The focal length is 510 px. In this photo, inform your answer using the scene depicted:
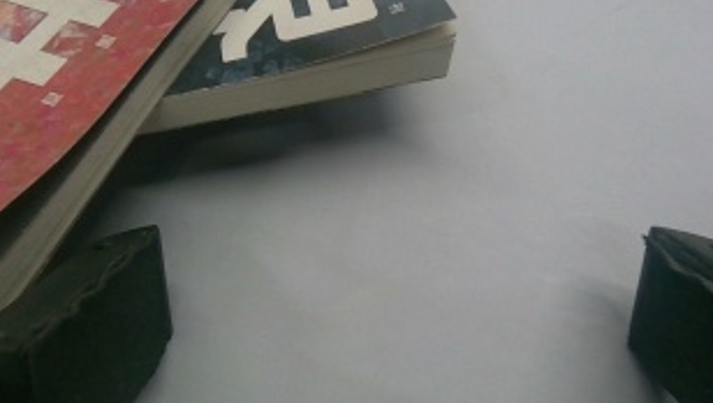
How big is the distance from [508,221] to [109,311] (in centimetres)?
7.9

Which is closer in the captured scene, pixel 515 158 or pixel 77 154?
pixel 77 154

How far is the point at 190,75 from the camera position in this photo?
9.4 centimetres

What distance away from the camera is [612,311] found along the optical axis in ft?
0.325

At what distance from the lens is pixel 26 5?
0.093m

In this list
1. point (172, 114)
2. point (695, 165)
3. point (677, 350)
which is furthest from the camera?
point (695, 165)

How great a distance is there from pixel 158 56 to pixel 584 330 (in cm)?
9.4

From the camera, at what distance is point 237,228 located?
4.24 inches

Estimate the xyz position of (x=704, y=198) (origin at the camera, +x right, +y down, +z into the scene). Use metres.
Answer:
(0.078, -0.001, 0.112)

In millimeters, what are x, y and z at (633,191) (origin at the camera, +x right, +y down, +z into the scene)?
(62, -2, 113)

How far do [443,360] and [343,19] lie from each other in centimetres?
6.8

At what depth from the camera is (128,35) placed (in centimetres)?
8.8

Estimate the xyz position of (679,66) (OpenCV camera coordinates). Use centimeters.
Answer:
(8.5, -3.6, 13.2)

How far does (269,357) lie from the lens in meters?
0.094

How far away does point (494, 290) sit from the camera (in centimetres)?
10.1

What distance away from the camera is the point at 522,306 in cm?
9.9

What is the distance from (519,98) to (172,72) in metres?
0.082

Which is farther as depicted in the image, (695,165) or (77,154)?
(695,165)

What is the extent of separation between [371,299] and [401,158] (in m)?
0.035

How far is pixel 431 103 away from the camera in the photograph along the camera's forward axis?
125mm

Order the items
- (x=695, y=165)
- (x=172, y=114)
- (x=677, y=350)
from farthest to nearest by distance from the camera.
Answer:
(x=695, y=165) → (x=172, y=114) → (x=677, y=350)

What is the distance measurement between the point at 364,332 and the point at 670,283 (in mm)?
52

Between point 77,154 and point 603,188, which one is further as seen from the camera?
point 603,188
